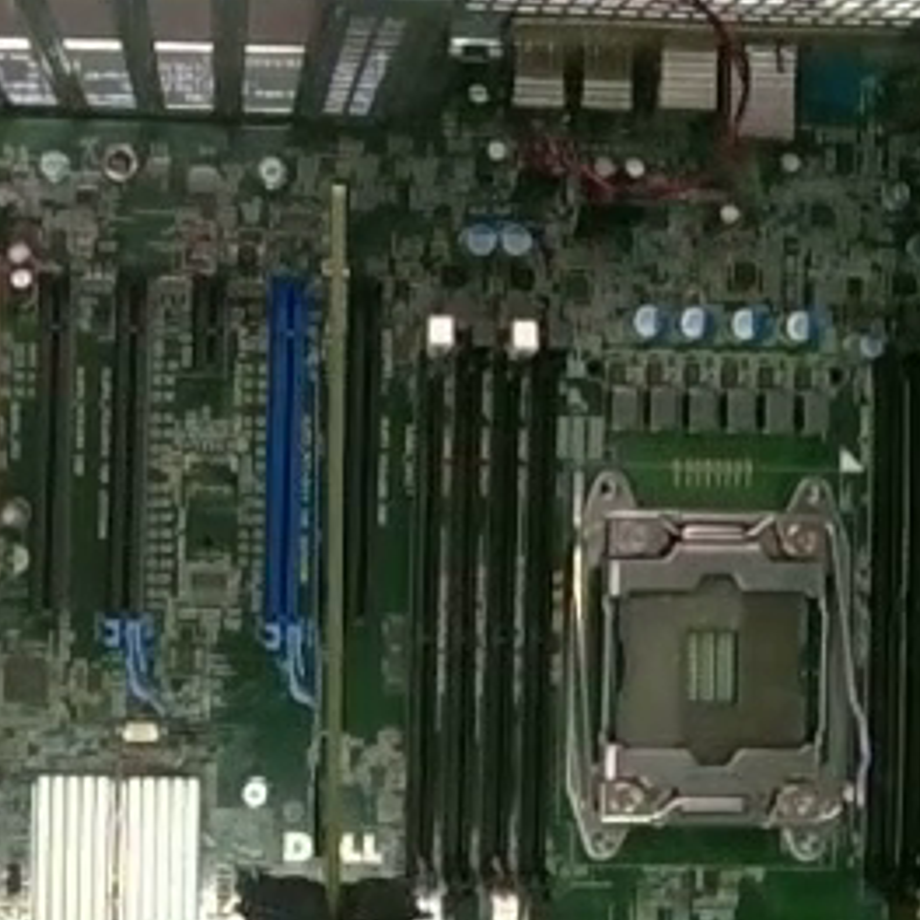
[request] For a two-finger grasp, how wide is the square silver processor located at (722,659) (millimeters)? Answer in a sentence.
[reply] A gripper closing on the square silver processor located at (722,659) needs an opening of about 71 mm.
